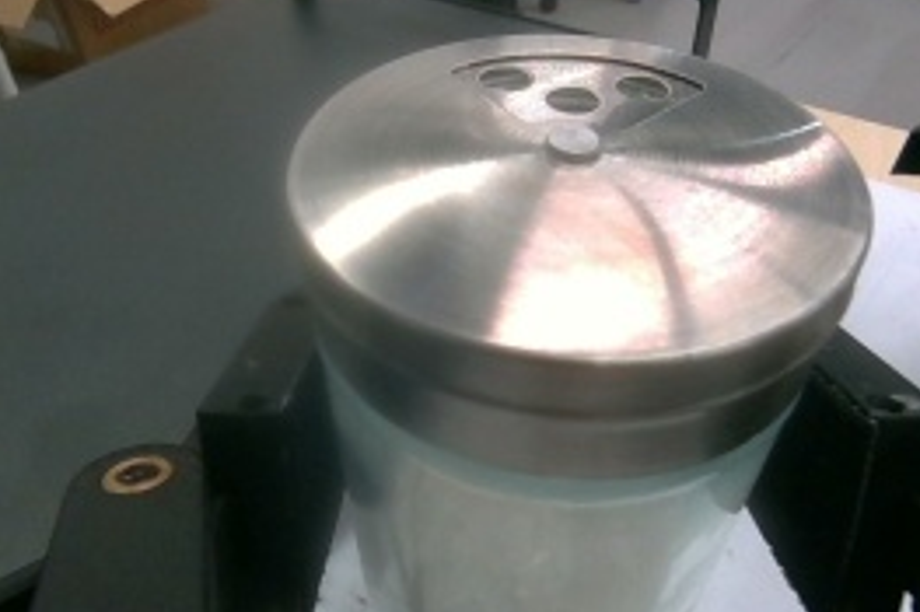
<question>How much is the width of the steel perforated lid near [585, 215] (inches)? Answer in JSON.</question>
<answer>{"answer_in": 1.4}</answer>
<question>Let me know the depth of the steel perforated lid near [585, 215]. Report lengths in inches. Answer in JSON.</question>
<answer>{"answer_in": 2.0}</answer>
